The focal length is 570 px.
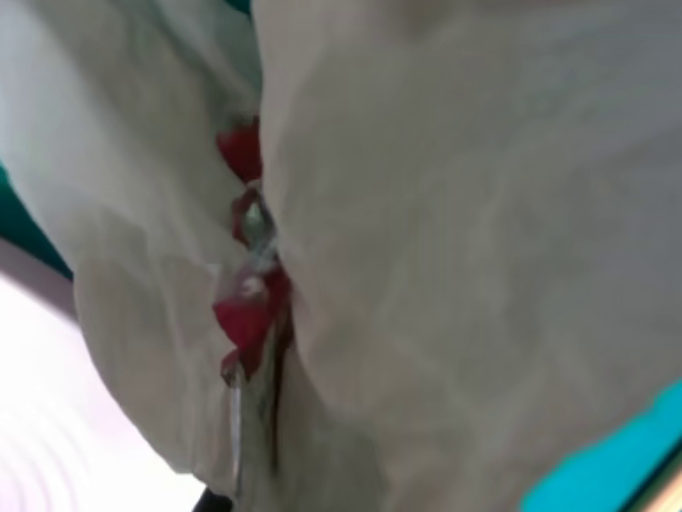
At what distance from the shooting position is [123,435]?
12.7cm

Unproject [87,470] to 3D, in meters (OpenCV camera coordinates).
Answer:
(-0.063, 0.054, 0.133)

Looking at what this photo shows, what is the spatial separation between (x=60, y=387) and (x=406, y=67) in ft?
0.324

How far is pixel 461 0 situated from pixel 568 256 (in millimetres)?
48

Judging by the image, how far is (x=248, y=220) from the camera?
9.8 cm

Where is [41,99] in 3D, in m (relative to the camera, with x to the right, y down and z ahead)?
(-0.050, -0.026, 0.090)

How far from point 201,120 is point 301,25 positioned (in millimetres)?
22

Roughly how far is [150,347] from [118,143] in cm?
3.7

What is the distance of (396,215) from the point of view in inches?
4.05

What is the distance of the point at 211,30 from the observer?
0.304 ft

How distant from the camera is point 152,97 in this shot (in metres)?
0.092

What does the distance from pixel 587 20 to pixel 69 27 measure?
0.267ft

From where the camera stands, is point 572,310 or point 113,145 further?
point 572,310

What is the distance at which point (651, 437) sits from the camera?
0.447 feet

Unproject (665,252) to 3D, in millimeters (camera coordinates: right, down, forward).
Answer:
(58, 0, 111)

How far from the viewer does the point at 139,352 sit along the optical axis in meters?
0.101

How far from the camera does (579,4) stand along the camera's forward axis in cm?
9.4

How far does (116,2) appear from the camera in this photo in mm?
88

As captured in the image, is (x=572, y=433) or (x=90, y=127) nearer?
(x=90, y=127)

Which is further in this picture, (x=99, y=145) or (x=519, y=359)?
(x=519, y=359)

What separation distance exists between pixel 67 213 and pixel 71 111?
19 millimetres
